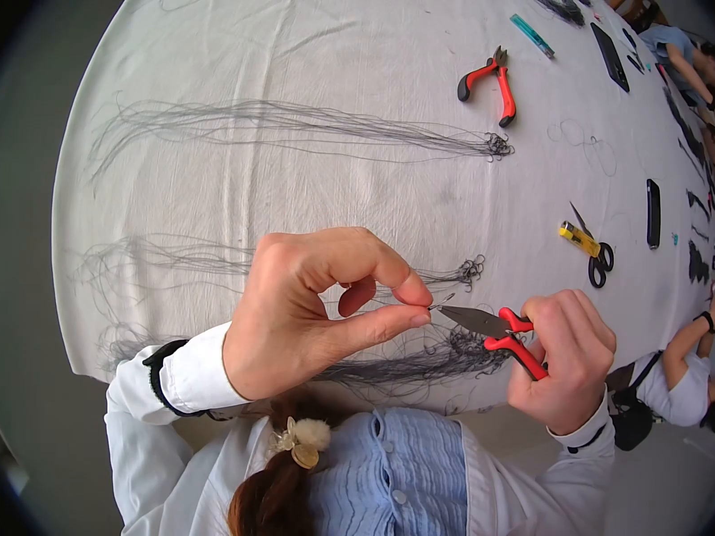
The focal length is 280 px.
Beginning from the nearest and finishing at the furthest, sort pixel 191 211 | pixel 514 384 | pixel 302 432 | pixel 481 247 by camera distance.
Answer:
pixel 514 384
pixel 302 432
pixel 191 211
pixel 481 247

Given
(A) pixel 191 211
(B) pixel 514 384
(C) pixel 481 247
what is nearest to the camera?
(B) pixel 514 384

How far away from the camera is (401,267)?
0.126 metres

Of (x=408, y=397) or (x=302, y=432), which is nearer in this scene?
(x=302, y=432)

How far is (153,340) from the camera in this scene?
22.8 cm

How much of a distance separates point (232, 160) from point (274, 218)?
70mm

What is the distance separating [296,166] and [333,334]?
16.5 cm

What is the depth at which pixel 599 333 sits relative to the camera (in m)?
0.116

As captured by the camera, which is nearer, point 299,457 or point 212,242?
point 299,457

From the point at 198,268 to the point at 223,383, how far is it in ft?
0.485

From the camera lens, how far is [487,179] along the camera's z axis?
24.7 centimetres

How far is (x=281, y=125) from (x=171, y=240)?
151 millimetres

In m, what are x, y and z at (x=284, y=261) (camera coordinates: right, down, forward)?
(-0.029, -0.003, 0.108)

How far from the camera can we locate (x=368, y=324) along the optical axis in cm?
12.8

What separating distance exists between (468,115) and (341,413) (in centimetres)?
34.2

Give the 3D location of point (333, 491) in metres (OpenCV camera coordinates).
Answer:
(-0.018, 0.146, 0.136)

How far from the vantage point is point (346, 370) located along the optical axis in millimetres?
256

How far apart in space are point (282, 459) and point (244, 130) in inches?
10.55

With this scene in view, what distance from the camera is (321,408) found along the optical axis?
264 millimetres

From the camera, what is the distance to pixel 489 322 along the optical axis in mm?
134

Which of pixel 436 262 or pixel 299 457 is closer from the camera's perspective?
pixel 299 457

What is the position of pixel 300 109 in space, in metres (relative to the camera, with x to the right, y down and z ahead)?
(-0.054, -0.145, 0.220)

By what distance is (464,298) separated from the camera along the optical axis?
0.263 metres
